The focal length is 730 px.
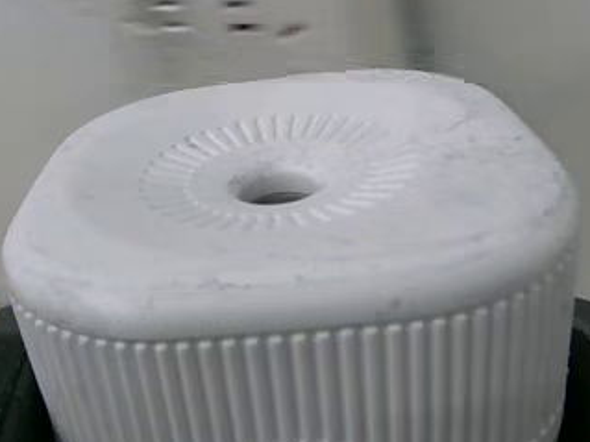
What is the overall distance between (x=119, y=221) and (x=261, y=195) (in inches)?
0.74

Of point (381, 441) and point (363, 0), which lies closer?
point (381, 441)

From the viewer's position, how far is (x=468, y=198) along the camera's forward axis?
6.7 cm

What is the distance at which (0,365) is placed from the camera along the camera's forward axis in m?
0.071

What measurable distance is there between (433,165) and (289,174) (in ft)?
0.054

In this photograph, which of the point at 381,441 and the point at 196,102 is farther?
the point at 196,102

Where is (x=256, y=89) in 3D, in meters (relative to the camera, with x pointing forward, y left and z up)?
(0.102, 0.006, 0.018)

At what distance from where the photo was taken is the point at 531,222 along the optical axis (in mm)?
63

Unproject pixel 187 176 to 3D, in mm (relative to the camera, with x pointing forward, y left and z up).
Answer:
(81, 12, 5)

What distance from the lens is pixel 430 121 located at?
0.087 metres

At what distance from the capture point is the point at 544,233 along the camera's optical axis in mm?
63

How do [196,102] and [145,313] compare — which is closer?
[145,313]

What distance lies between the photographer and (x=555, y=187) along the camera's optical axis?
0.224 ft

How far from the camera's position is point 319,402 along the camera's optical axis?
0.201 ft

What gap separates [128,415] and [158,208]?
0.069ft

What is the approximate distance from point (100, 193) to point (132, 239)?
0.043ft

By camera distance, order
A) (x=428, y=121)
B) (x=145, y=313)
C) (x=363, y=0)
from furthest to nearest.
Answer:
(x=363, y=0), (x=428, y=121), (x=145, y=313)

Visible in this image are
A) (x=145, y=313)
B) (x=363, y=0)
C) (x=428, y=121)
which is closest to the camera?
(x=145, y=313)

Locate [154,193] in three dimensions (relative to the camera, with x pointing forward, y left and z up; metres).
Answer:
(0.076, 0.015, 0.003)

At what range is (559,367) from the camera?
0.071 metres

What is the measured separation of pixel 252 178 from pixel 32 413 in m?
0.034

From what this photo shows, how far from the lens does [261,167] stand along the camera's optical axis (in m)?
0.083
